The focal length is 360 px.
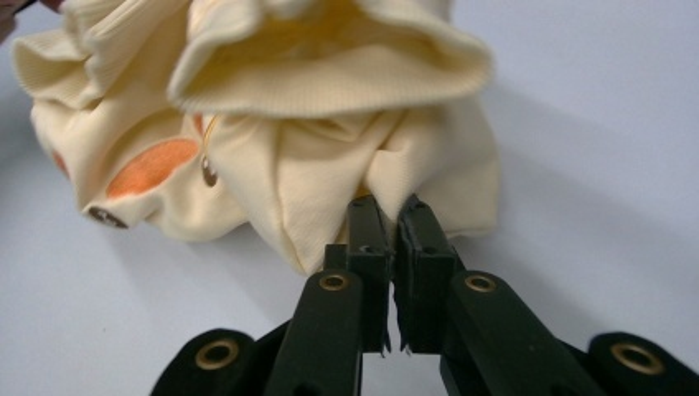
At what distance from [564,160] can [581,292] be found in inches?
2.39

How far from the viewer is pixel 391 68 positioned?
0.09 metres

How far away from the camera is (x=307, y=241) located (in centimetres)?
10.1

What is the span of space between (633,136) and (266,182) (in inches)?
6.51

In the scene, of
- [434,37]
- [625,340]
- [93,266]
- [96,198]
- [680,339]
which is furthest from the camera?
[93,266]

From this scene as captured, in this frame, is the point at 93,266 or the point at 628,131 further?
the point at 93,266

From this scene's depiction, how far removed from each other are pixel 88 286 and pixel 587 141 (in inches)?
10.12

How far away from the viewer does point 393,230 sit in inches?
3.78

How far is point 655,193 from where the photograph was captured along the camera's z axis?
0.14 metres

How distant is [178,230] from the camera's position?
0.495 ft

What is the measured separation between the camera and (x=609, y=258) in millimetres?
137

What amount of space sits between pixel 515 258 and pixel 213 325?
5.21 inches

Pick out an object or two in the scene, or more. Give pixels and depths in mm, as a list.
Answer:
- garment (330, 81): 86 mm

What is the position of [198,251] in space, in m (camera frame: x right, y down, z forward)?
(-0.076, 0.027, 0.181)

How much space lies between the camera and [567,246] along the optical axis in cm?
14.2

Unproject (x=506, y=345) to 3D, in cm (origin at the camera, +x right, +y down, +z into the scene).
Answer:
(2.3, 2.2, 5.3)

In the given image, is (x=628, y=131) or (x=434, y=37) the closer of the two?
(x=434, y=37)

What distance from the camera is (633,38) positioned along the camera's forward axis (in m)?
0.19
